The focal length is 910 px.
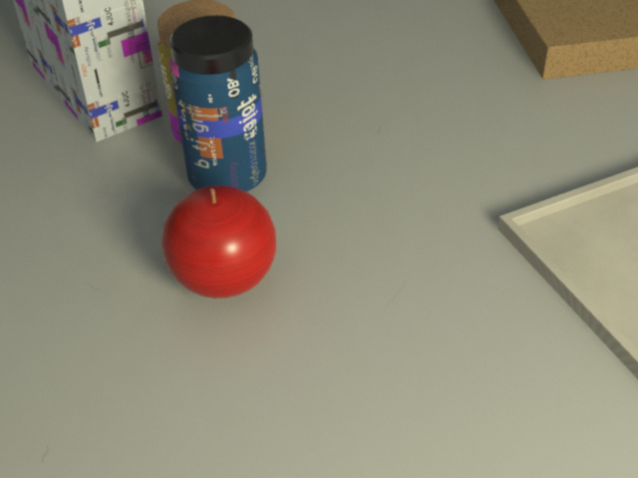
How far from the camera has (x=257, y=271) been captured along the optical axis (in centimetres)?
58.3

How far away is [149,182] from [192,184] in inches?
1.57

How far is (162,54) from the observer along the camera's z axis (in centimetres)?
68.0

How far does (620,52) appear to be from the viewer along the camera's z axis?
78.5 centimetres

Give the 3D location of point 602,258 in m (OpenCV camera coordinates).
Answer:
(0.193, 0.013, 0.628)

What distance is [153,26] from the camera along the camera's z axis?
2.880ft

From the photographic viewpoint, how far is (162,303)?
0.611 m

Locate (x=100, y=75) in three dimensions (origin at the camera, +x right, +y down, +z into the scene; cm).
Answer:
(-17.1, -12.9, 70.9)

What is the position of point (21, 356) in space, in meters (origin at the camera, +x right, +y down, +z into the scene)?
(-0.191, 0.075, 0.580)

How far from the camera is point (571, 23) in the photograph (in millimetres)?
798

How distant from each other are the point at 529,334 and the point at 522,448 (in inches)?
3.44

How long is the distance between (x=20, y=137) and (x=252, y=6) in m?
0.278

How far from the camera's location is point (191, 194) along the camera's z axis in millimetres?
592

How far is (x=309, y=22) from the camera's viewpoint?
2.870 ft

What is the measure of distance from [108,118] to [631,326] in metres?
0.428

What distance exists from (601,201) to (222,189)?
11.03 inches

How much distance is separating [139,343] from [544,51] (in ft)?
1.404

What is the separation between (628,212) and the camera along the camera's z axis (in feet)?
2.169
